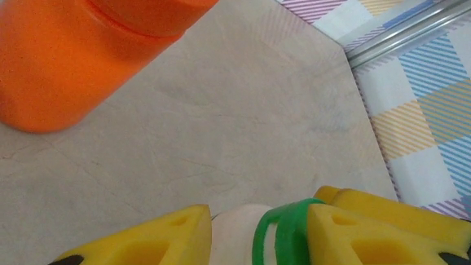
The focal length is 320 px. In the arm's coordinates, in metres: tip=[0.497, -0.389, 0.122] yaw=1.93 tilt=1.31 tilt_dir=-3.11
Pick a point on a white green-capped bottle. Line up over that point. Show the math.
White green-capped bottle: pixel (235, 240)
Going straight down, the gripper lands at: (258, 221)
Error right in the picture ~ 0.003 m
Error up in the picture ~ -0.002 m
Picture right, in the arm's axes = (cos(yaw), sin(yaw)) = (cos(1.93), sin(1.93)) = (-0.352, 0.936)
Picture up, in the arm's axes = (-sin(yaw), cos(yaw)) = (-0.936, -0.352)
Move = error right * picture right + error up * picture up = 0.003 * (-0.352, 0.936) + (-0.002) * (-0.936, -0.352) = (0.001, 0.004) m
New position = tip + move = (0.497, -0.389) + (0.001, 0.004) = (0.498, -0.385) m
Length of the move = sqrt(0.001**2 + 0.004**2) = 0.004 m
Already lined up (within 0.02 m)? 0.004 < 0.02, so yes
